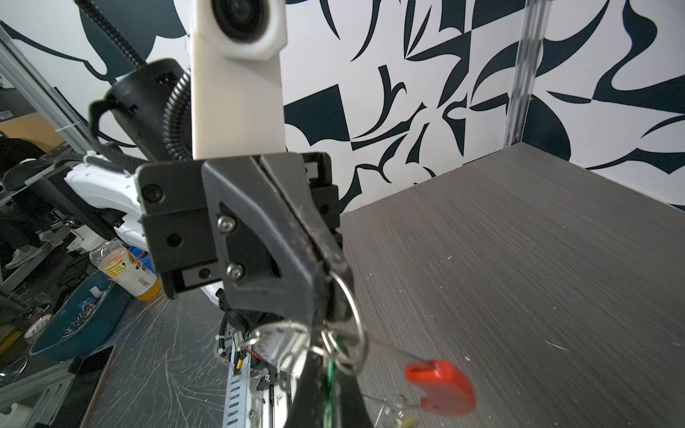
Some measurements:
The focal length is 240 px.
> How far back from the lens is point (390, 50) in millimeters?
543 millimetres
> What's the z-distance of point (609, 309) from the camera in millimeters?
344 millimetres
> Of the two, point (96, 211) and point (49, 390), which is closest to the camera?
point (96, 211)
